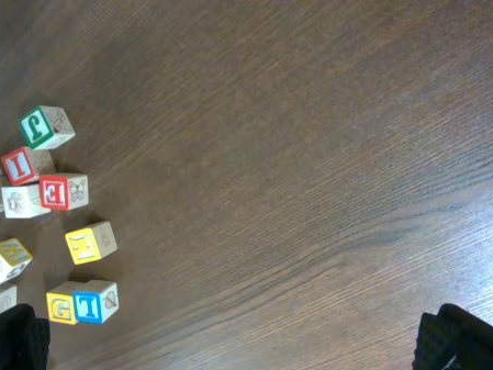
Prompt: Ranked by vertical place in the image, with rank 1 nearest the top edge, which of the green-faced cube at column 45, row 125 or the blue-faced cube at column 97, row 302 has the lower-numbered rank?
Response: The green-faced cube

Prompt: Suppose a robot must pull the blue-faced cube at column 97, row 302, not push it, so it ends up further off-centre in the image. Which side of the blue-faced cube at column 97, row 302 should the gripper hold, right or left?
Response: Left

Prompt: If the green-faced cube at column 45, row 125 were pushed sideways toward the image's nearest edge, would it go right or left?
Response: Left

